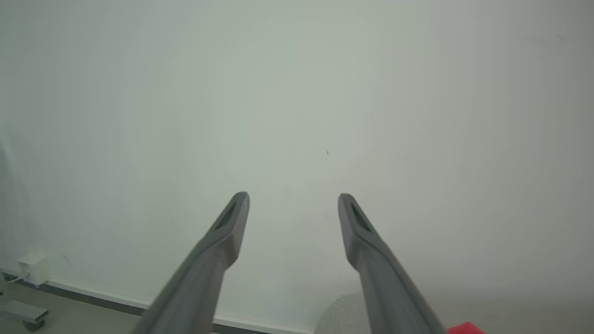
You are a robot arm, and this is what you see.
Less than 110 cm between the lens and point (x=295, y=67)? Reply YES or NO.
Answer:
YES
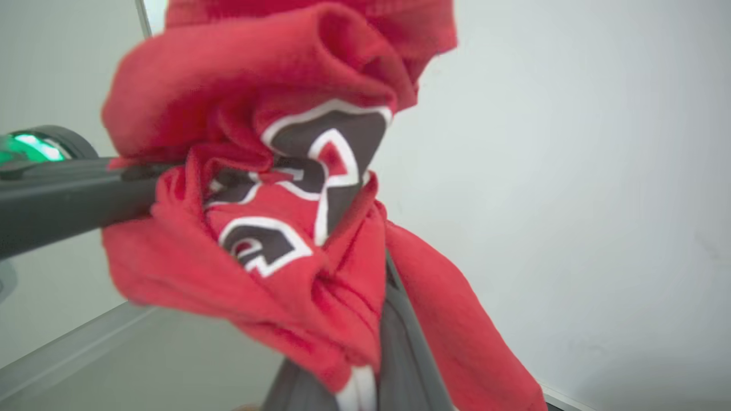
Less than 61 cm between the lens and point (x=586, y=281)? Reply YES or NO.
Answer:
YES
